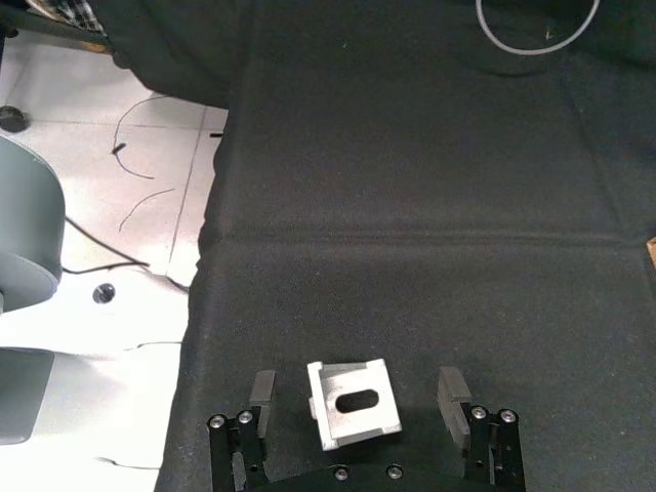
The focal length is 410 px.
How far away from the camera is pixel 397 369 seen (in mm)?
212

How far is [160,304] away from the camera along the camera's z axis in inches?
25.75

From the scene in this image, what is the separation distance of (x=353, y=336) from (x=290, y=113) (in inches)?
6.30

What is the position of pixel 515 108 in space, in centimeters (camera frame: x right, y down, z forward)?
(13.4, -9.9, 28.6)

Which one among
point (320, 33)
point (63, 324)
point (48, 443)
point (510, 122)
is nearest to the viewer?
point (510, 122)

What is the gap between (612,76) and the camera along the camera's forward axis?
0.986 ft

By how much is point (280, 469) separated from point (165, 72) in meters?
1.025

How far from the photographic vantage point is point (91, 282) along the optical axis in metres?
0.676

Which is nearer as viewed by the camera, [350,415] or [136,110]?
[350,415]

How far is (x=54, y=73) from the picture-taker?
46.00 inches

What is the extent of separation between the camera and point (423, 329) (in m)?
0.221

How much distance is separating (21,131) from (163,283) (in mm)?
781

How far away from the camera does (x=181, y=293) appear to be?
675mm

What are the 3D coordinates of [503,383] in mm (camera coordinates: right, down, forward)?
(92, 72, 210)

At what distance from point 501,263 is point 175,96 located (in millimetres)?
1059

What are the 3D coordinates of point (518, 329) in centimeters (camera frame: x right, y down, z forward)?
(10.5, 4.6, 22.2)

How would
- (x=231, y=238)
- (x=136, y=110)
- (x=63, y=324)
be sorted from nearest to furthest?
1. (x=231, y=238)
2. (x=63, y=324)
3. (x=136, y=110)

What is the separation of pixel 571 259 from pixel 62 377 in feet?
1.758

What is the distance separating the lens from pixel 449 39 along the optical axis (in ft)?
1.024

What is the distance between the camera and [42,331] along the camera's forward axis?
650 mm

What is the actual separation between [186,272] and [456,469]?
0.815 meters

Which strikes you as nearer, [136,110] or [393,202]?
[393,202]
